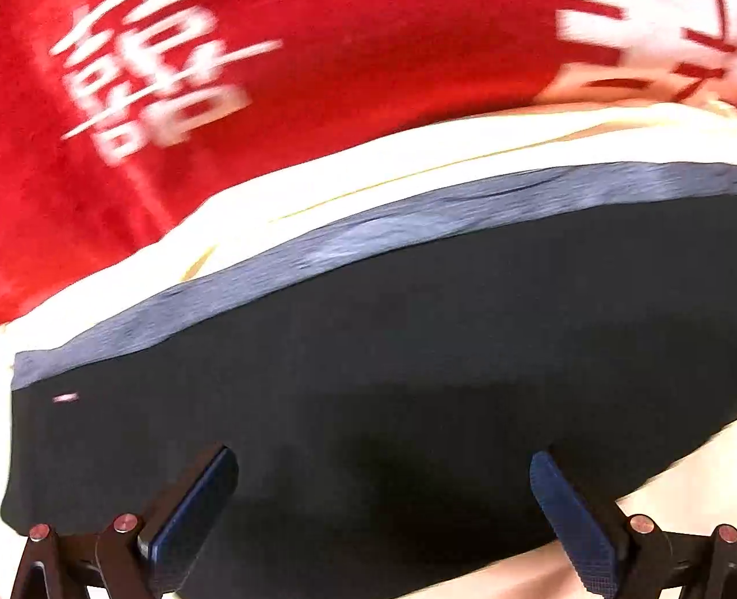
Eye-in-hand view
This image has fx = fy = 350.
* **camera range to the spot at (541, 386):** 5.2 inches
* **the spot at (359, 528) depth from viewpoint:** 4.9 inches
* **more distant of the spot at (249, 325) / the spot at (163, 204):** the spot at (163, 204)
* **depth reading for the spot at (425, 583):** 4.3 inches
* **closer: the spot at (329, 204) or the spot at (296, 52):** the spot at (296, 52)
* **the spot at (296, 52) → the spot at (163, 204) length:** 5.7 inches
